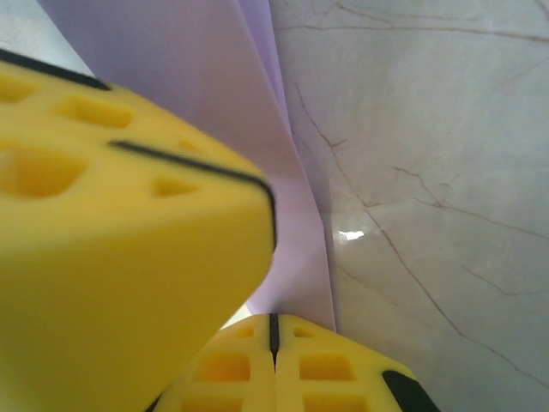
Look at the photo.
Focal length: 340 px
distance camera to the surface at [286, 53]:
3in
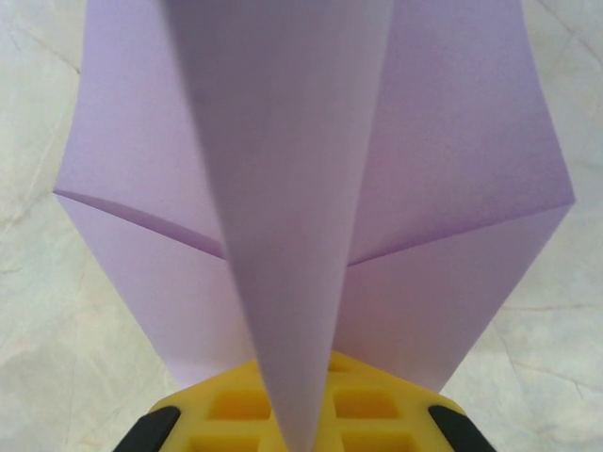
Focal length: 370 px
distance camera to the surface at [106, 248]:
4in
